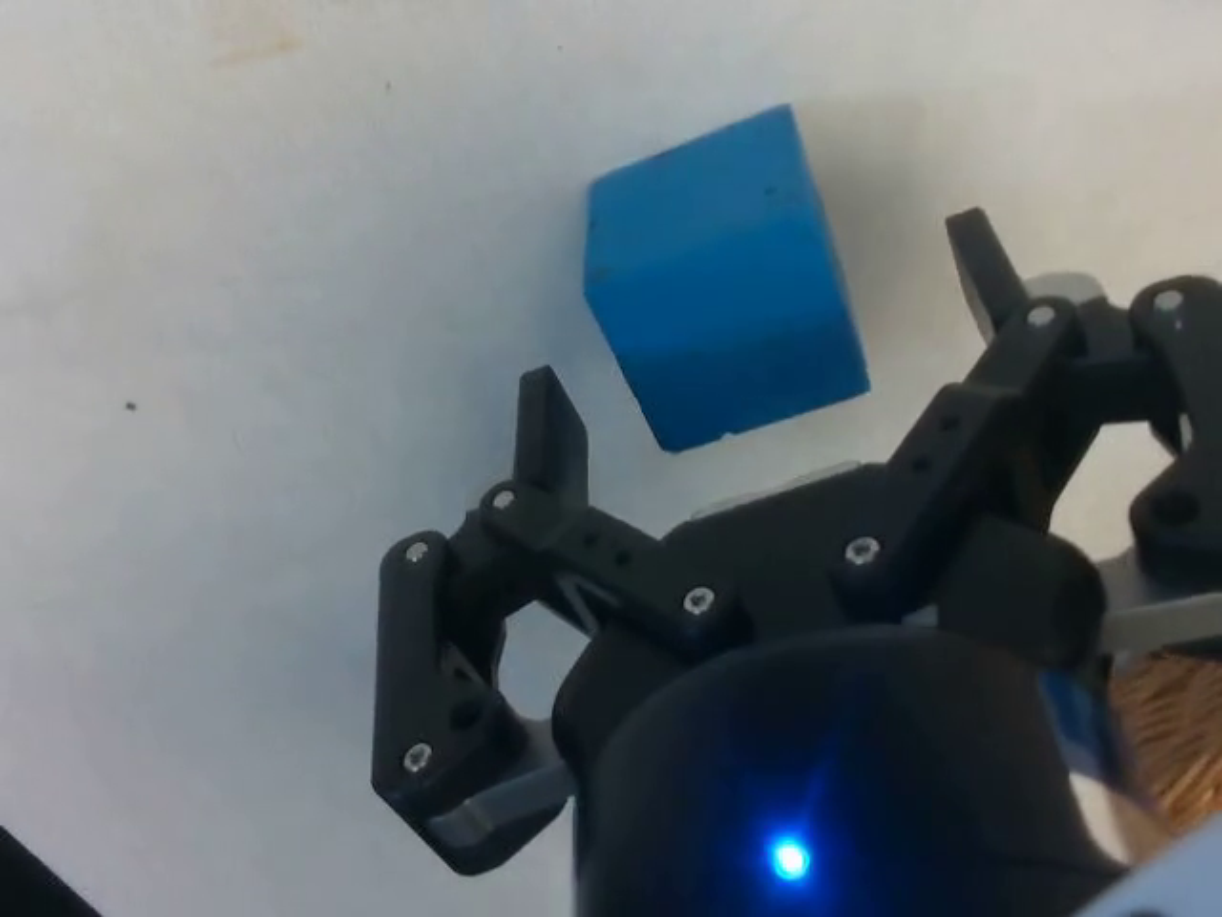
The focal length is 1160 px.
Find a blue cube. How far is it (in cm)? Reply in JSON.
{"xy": [715, 285], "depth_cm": 23.9}
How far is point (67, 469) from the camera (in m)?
0.34
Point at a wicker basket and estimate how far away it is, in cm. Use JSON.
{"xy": [1169, 698], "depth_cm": 34.6}
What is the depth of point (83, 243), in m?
0.29
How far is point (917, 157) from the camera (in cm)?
27.2
